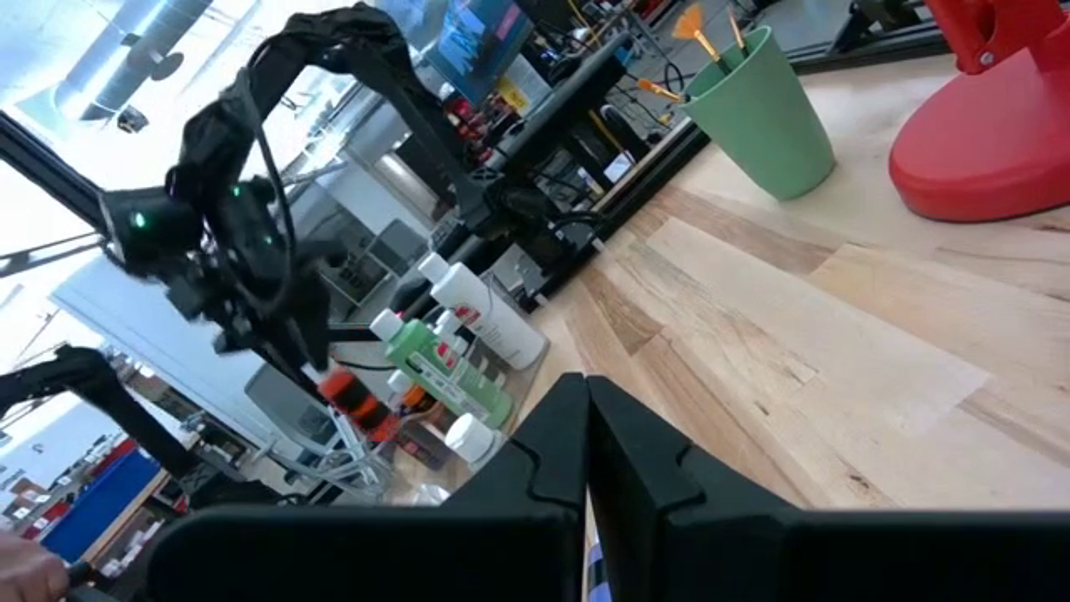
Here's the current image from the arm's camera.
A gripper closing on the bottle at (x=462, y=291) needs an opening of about 4.6 cm.
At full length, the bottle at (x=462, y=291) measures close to 16.9 cm.
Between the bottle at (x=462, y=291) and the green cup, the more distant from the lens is the bottle.
